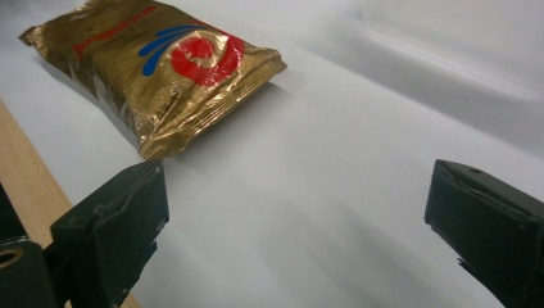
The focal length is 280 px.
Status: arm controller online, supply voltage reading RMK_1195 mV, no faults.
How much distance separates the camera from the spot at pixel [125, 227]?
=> ~6.6 centimeters
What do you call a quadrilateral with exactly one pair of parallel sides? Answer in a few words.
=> A trapezoid (or trapezium)
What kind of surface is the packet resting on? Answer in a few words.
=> A smooth white surface
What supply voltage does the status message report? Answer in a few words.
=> RMK_1195 mV
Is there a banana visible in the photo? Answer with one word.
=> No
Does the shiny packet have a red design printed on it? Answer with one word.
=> Yes
